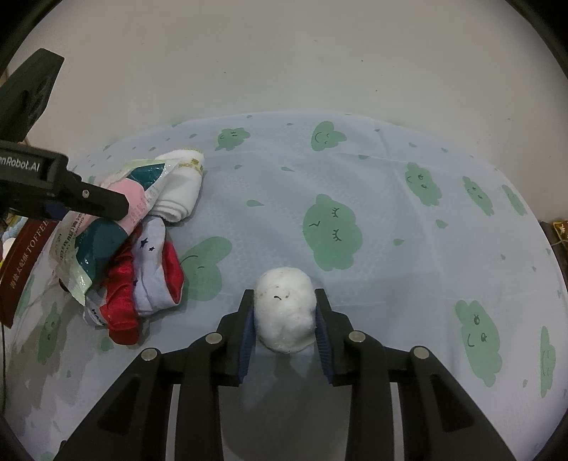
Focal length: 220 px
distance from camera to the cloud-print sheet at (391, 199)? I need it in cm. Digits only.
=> 17.7
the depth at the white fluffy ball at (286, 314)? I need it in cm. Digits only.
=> 9.2
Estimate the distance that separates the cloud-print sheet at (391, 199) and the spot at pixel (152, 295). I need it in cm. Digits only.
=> 19.8
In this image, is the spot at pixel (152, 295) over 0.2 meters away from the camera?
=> nope
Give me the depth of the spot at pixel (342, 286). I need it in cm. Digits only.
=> 12.9
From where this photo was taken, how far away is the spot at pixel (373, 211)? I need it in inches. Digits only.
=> 6.6
